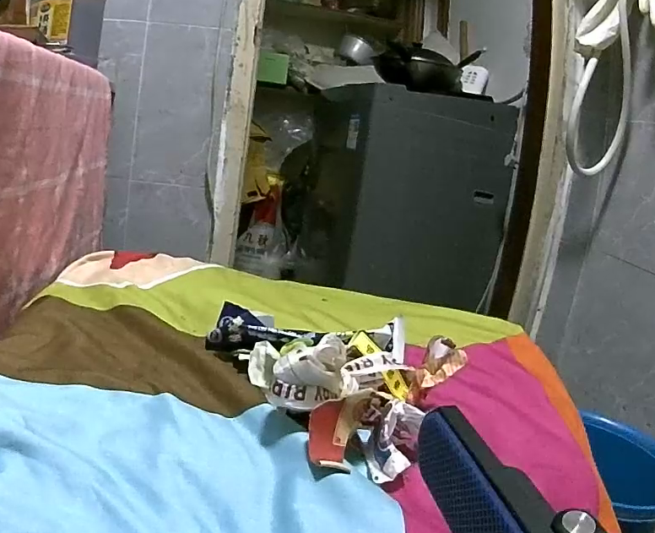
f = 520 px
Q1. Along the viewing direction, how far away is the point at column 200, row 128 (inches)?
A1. Approximately 34.9 inches.

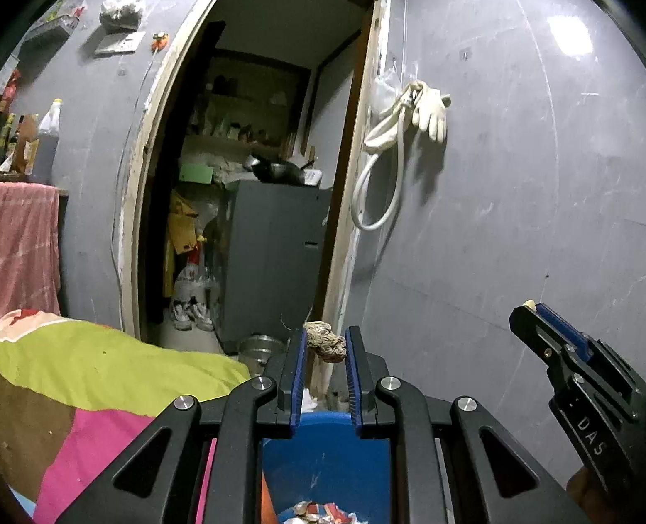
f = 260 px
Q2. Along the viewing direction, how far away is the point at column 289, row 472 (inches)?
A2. Approximately 13.4 inches.

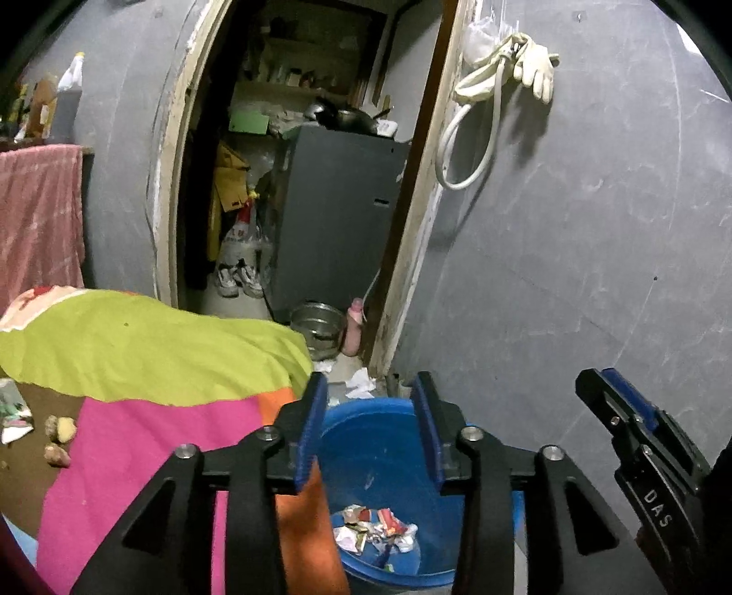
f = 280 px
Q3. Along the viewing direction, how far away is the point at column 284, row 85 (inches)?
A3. Approximately 53.0 inches.

